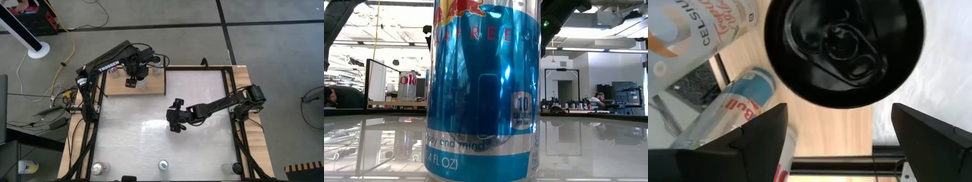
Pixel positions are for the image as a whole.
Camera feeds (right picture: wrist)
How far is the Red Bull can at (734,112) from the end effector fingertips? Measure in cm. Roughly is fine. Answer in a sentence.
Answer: That's about 12cm.
